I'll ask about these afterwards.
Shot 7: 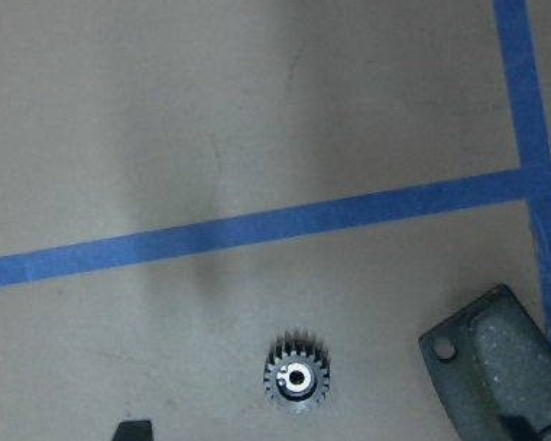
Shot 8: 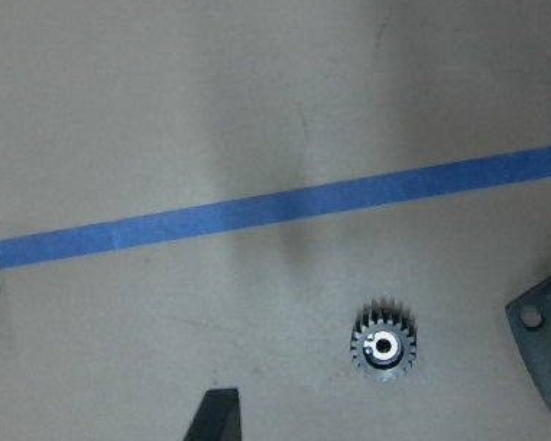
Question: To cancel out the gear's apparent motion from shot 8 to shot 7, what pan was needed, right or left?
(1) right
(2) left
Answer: (2)

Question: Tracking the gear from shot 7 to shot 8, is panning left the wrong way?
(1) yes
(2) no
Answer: (1)

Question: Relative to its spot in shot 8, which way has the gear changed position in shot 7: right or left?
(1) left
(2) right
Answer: (1)

